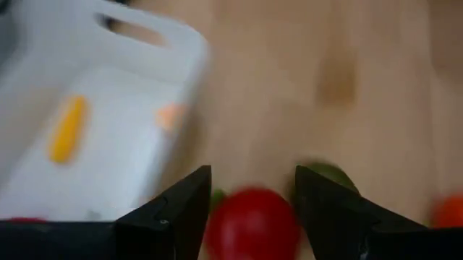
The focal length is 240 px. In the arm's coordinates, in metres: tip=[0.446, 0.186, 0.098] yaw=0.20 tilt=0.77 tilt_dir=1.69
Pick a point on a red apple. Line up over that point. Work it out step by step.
Red apple: at (252, 225)
Where the gripper would land: (242, 193)
Error right in the image: about 0.006 m
Error up in the image: about -0.022 m
Image right, in the arm's axes = (cos(yaw), sin(yaw)) = (cos(0.20), sin(0.20)) = (0.980, 0.199)
Image up, in the arm's axes = (-sin(yaw), cos(yaw)) = (-0.199, 0.980)
Move = error right * image right + error up * image up = 0.006 * (0.980, 0.199) + (-0.022) * (-0.199, 0.980) = (0.010, -0.020) m
New position = tip + move = (0.446, 0.186) + (0.010, -0.020) = (0.456, 0.166) m
Distance to move = sqrt(0.010^2 + (-0.020)^2) = 0.022 m
Lined up before moving (within 0.02 m)? 0.022 >= 0.02, so no
